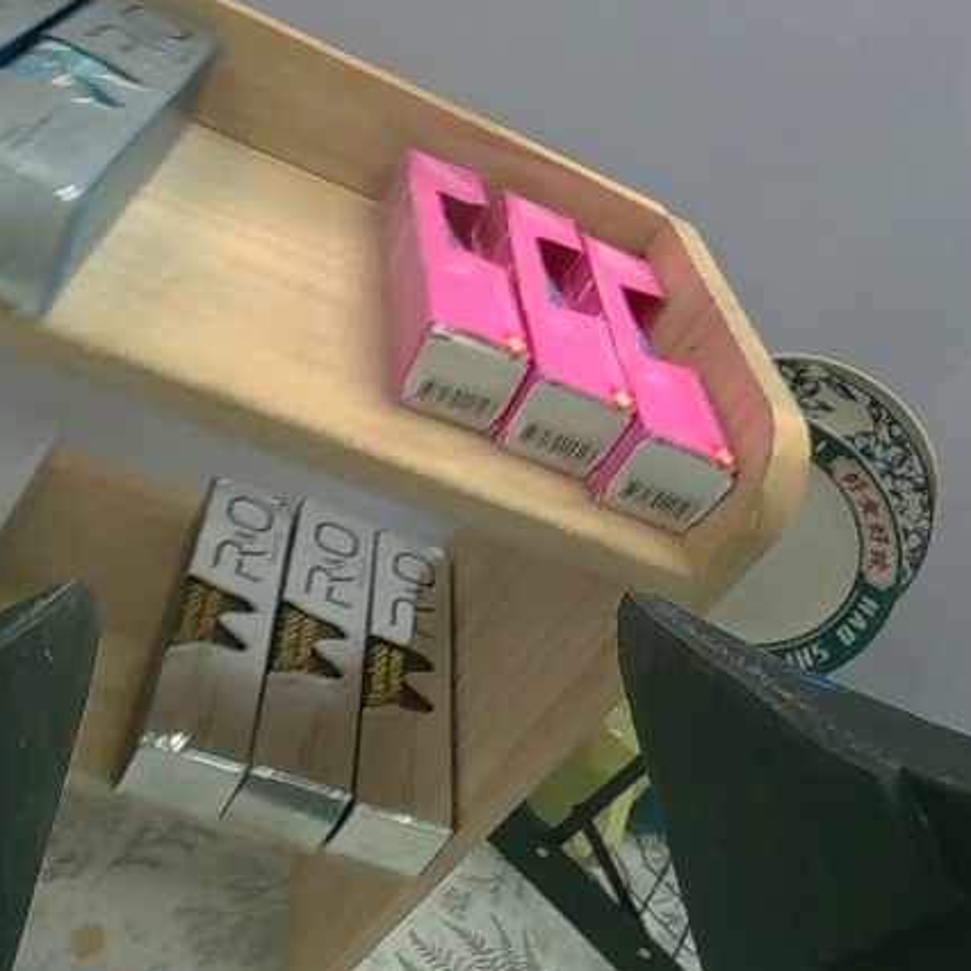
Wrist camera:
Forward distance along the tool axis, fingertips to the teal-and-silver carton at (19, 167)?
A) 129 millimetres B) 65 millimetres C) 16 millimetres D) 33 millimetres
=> A) 129 millimetres
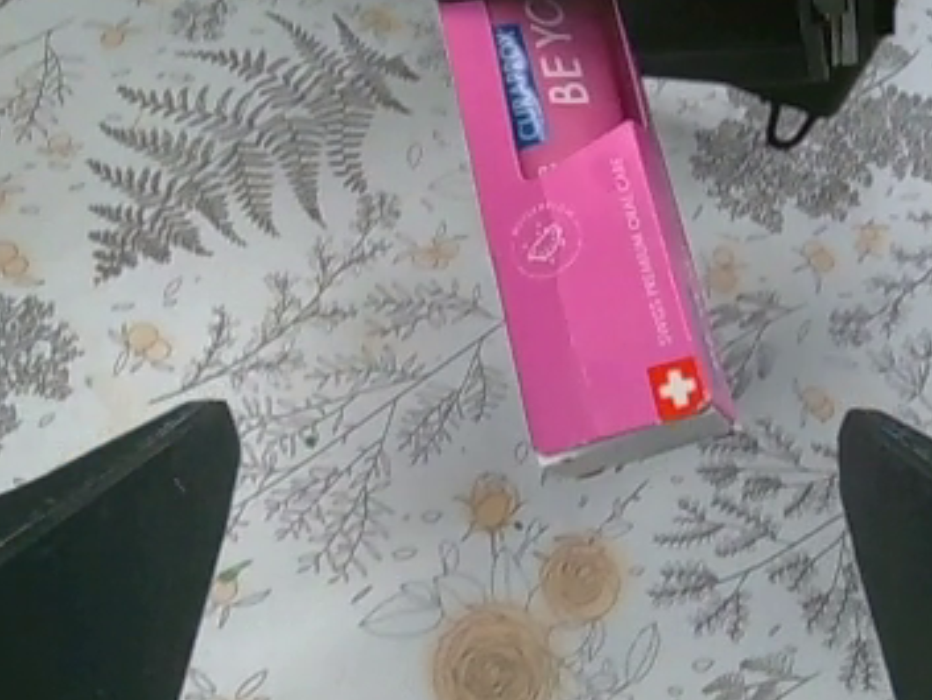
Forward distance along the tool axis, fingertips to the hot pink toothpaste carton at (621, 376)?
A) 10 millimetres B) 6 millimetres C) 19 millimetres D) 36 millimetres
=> D) 36 millimetres
